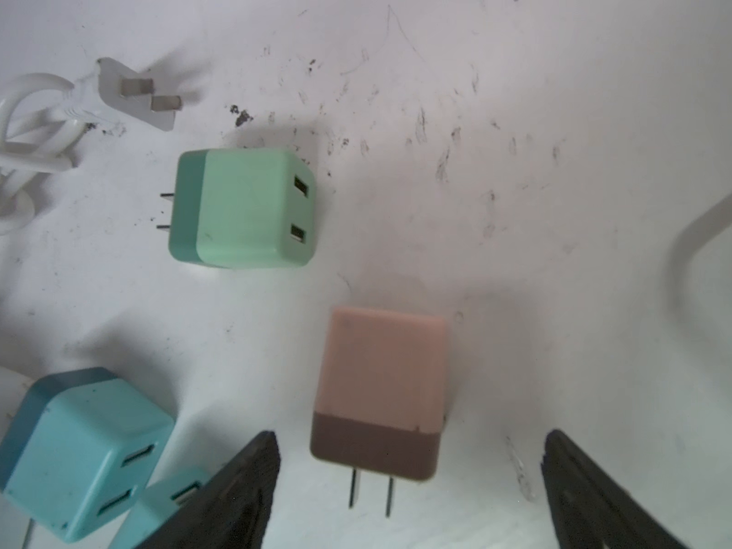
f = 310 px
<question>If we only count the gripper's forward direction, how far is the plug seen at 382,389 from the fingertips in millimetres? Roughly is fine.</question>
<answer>10 millimeters</answer>
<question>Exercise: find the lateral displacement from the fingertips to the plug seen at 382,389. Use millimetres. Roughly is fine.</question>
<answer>left by 8 millimeters</answer>
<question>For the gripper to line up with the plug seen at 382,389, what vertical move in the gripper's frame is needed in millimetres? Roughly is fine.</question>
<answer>up by 12 millimeters</answer>
